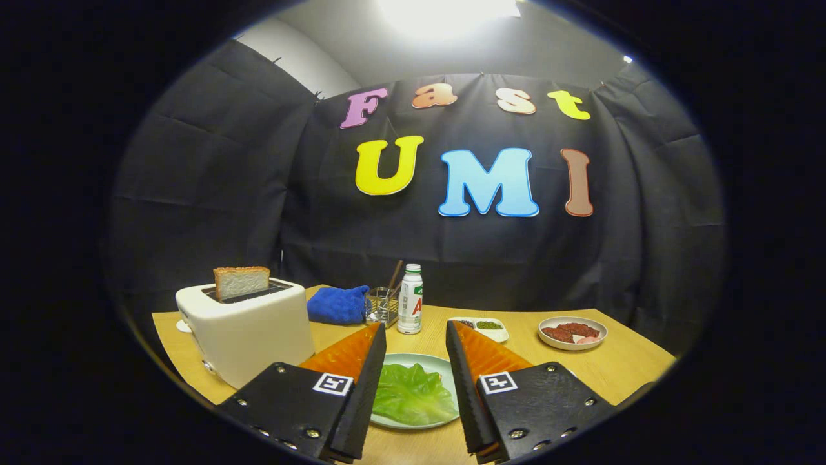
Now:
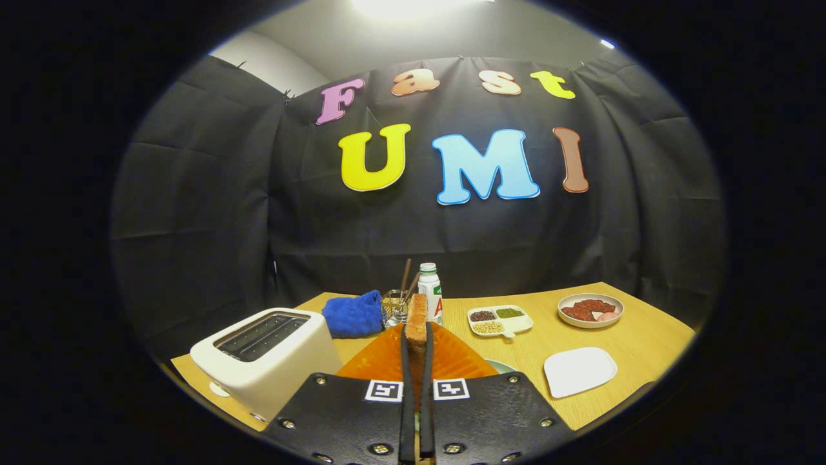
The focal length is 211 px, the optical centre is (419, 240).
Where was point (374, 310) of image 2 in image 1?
[359, 302]
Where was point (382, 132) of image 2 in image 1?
[397, 141]
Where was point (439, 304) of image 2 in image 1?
[418, 304]
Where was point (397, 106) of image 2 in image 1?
[414, 118]
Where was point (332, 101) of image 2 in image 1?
[357, 107]
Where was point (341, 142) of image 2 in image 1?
[359, 147]
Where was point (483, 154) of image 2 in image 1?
[487, 170]
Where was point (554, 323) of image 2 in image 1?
[530, 340]
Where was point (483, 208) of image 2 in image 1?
[481, 223]
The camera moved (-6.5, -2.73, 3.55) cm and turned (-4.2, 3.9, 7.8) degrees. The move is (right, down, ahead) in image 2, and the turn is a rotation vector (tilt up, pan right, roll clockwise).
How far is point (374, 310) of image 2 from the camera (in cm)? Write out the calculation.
Match in image 1: (359, 302)
Lens distortion: too large to triangulate
Depth by eye ≈ 52.0 cm
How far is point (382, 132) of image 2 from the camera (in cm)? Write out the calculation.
Match in image 1: (397, 141)
Lens distortion: too large to triangulate
Depth by eye ≈ 75.7 cm
